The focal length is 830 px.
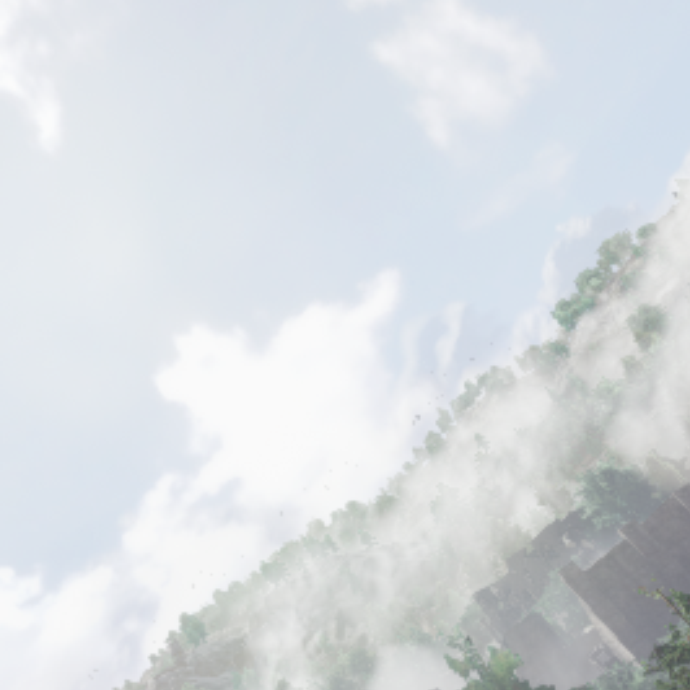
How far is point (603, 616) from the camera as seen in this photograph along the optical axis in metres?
61.0

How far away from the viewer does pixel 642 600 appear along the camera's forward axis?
61.4 m

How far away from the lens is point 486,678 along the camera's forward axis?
2944 centimetres

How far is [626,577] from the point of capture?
6199 centimetres
